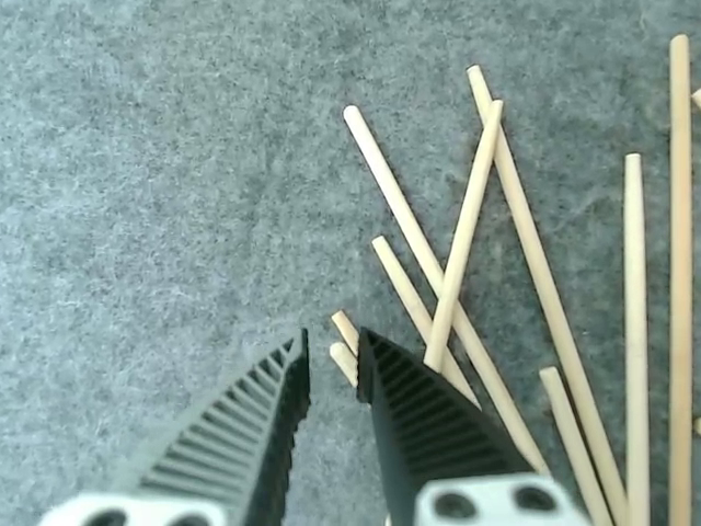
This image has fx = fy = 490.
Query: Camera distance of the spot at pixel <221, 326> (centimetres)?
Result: around 16.9 centimetres
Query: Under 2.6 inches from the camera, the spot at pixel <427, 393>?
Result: no
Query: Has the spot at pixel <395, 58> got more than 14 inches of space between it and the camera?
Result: no
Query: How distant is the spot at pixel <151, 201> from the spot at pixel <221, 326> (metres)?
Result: around 0.051 metres
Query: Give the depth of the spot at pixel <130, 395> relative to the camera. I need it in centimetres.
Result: around 16.7 centimetres
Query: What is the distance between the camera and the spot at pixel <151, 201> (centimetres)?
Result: around 17.4 centimetres
